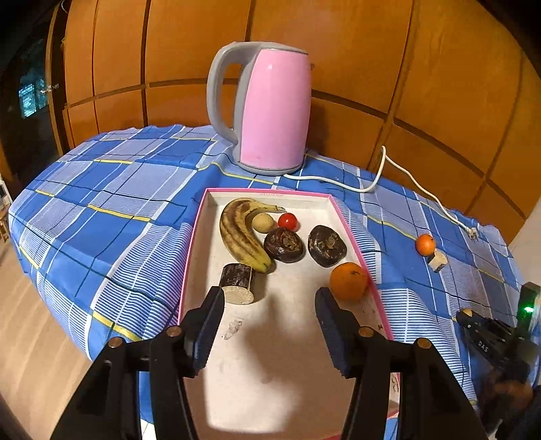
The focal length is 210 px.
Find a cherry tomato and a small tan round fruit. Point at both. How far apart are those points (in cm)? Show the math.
Cherry tomato: pixel (287, 222), depth ≈ 25.6 cm
Small tan round fruit: pixel (263, 222), depth ≈ 25.2 cm
Offset in the image plane ≈ 3.0 cm
Depth offset = 25.6 - 25.2 = 0.4 cm
Total distance = √(offset in the image plane² + depth offset²) = √(3.0² + 0.4²) = 3.0 cm
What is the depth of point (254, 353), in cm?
16.0
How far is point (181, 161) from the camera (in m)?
0.37
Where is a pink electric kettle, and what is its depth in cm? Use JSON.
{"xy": [271, 108], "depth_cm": 28.4}
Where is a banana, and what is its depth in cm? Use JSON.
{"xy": [238, 234], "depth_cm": 22.3}
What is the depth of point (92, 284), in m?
0.17
